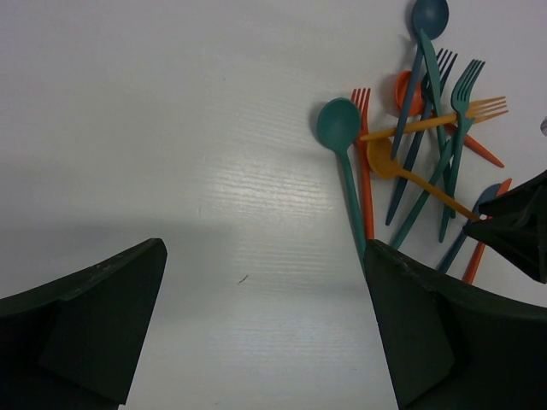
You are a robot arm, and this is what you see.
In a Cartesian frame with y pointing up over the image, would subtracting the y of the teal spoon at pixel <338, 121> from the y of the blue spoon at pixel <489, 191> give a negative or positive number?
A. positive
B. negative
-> B
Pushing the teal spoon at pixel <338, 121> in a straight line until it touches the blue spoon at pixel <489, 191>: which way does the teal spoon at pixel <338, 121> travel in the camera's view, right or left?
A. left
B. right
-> B
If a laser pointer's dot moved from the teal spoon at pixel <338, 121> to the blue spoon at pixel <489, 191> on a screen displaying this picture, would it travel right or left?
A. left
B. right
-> B
